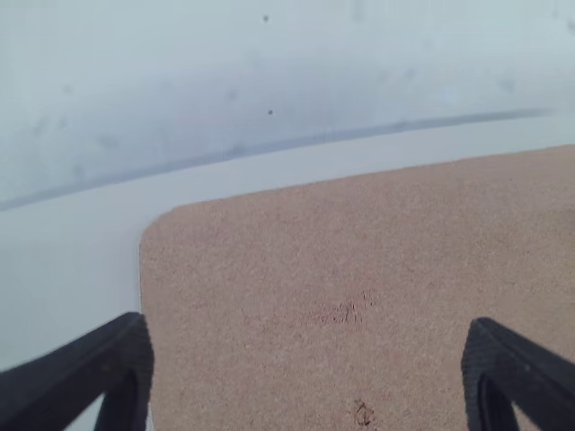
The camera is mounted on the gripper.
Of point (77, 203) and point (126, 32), point (77, 203) is lower.
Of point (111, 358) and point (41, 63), point (111, 358) is higher.
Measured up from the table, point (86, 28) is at fifty millimetres.
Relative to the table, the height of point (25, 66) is twenty-two millimetres.
